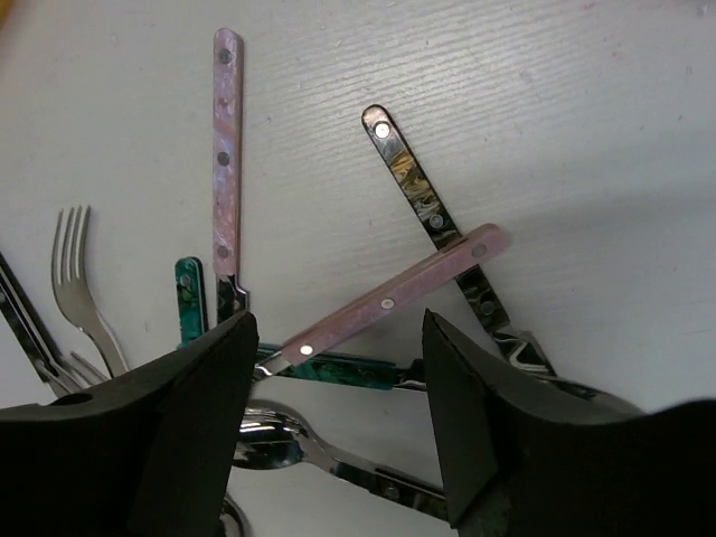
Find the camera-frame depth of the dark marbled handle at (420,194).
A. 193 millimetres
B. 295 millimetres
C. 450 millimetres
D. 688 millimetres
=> A
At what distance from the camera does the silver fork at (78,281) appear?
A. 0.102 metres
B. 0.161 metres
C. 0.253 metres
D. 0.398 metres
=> C
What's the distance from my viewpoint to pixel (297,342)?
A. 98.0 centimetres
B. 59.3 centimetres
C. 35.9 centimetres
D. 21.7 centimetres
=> D
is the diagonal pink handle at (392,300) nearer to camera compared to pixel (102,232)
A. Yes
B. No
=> A
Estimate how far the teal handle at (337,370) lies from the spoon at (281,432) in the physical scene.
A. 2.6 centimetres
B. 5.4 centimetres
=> B
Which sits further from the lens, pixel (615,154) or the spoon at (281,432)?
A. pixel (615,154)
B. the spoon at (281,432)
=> B
